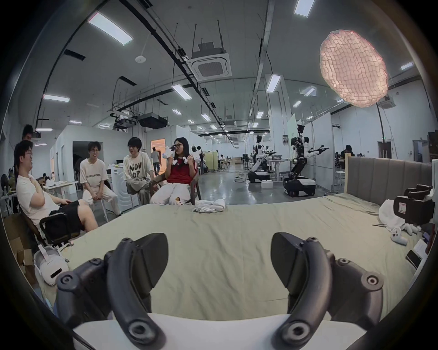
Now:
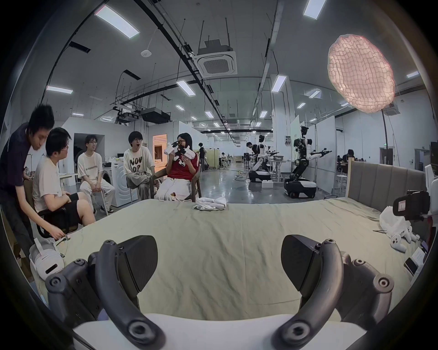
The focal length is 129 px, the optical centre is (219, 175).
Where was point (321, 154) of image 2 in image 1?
[319, 151]
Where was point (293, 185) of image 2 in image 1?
[292, 184]
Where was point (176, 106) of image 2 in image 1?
[173, 111]
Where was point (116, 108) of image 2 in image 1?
[113, 114]
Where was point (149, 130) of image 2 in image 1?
[147, 136]
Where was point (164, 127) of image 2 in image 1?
[162, 131]
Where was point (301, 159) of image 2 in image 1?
[298, 157]
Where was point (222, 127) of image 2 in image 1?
[219, 129]
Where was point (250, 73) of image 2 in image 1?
[244, 75]
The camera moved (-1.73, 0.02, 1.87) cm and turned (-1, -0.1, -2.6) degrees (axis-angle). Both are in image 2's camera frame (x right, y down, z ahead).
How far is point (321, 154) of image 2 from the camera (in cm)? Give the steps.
In image 1: (319, 151)
Lens distortion: too large to triangulate
Depth: about 207.2 cm
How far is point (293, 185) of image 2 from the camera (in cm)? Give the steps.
In image 1: (292, 184)
Lens distortion: too large to triangulate
Depth: about 235.1 cm
